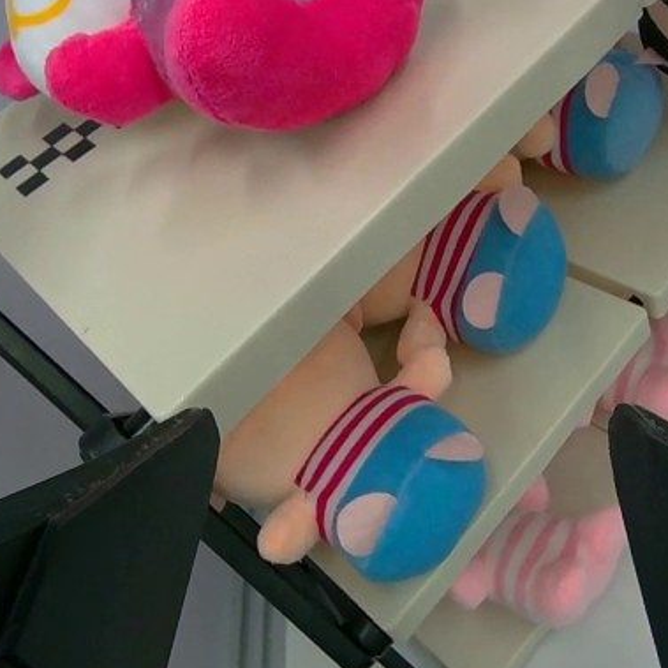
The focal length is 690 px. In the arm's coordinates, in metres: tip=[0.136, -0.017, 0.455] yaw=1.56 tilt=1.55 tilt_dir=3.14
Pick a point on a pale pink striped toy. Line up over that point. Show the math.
Pale pink striped toy: at (543, 564)
Going straight down, the gripper lands at: (421, 442)
Error right in the image ≈ -0.019 m, ignoring height (the point only appears right of the landing spot because of the viewpoint)
Error up in the image ≈ 0.094 m, ignoring height (the point only appears below the landing spot because of the viewpoint)
Image right, in the arm's axes = (cos(yaw), sin(yaw)) = (cos(1.56), sin(1.56)) = (0.011, 1.000)
Image up, in the arm's axes = (-sin(yaw), cos(yaw)) = (-1.000, 0.011)
Move = error right × image right + error up × image up = -0.019 × (0.011, 1.000) + 0.094 × (-1.000, 0.011) = (-0.094, -0.018) m
New position = tip + move = (0.136, -0.017) + (-0.094, -0.018) = (0.042, -0.035) m
Distance to move = √((-0.094)² + (-0.018)²) = 0.096 m
Lined up before the move (within 0.02 m)? 0.096 ≥ 0.02, so no
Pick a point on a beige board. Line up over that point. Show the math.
Beige board: at (198, 247)
Going straight down, the gripper lands at: (421, 442)
Error right in the image ≈ -0.076 m
Error up in the image ≈ 0.085 m
Image right, in the arm's axes = (cos(yaw), sin(yaw)) = (cos(1.56), sin(1.56)) = (0.011, 1.000)
Image up, in the arm's axes = (-sin(yaw), cos(yaw)) = (-1.000, 0.011)
Move = error right × image right + error up × image up = -0.076 × (0.011, 1.000) + 0.085 × (-1.000, 0.011) = (-0.086, -0.075) m
New position = tip + move = (0.136, -0.017) + (-0.086, -0.075) = (0.050, -0.092) m
Distance to move = √((-0.086)² + (-0.075)²) = 0.114 m
Lined up before the move (within 0.02 m)? 0.114 ≥ 0.02, so no
